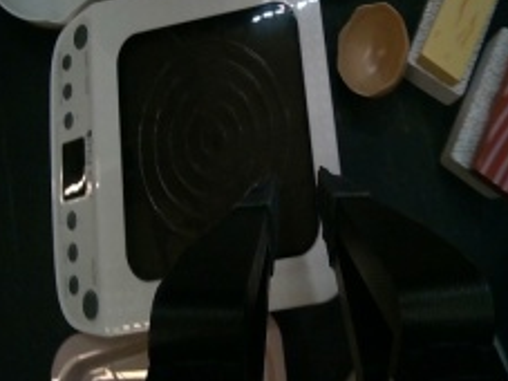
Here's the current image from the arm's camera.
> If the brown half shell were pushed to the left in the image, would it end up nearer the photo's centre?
yes
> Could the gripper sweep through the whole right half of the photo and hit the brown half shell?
yes
